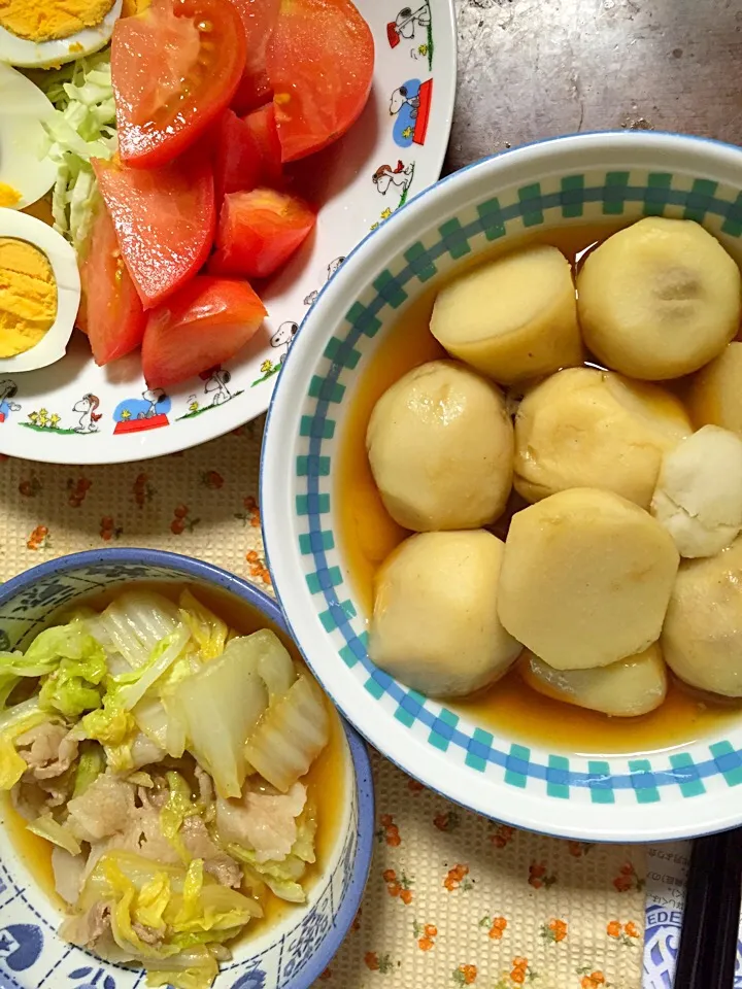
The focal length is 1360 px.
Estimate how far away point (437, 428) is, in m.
0.377
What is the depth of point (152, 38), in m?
0.434
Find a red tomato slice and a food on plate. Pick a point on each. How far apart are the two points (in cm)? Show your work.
Red tomato slice: pixel (109, 296), depth ≈ 44.0 cm
Food on plate: pixel (586, 579), depth ≈ 36.6 cm
Offset across the image ≈ 16.7 cm
Depth offset = 44.0 - 36.6 = 7.4 cm
Distance = √(offset across the image² + depth offset²) = √(16.7² + 7.4²) = 18.3 cm
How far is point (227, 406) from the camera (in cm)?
42.2
